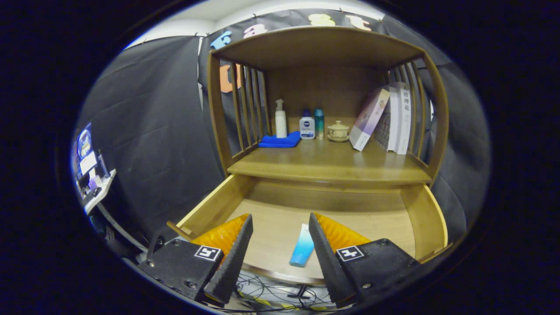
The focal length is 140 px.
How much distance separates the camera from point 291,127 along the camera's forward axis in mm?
625

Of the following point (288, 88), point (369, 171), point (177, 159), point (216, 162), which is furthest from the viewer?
point (216, 162)

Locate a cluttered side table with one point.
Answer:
(94, 183)

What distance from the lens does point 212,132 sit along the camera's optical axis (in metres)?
1.05

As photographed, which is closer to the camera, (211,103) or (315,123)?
(211,103)

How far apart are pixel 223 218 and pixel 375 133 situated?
0.65 metres

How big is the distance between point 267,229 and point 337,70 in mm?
676

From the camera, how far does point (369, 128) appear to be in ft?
1.18

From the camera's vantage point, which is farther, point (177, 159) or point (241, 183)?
point (177, 159)

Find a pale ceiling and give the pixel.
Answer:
(197, 14)

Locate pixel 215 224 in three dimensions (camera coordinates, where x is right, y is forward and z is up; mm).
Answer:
(-168, 278, -180)

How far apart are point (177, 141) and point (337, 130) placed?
3.484 feet

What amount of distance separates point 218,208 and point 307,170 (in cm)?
24.1

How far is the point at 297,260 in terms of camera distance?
18.6 centimetres

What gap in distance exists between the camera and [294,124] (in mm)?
614

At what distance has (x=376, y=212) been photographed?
0.29m

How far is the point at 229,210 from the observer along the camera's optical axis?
33.4cm

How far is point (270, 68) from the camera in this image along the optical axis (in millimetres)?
477

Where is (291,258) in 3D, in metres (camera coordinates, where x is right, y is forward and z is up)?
(0.013, 0.200, -0.213)
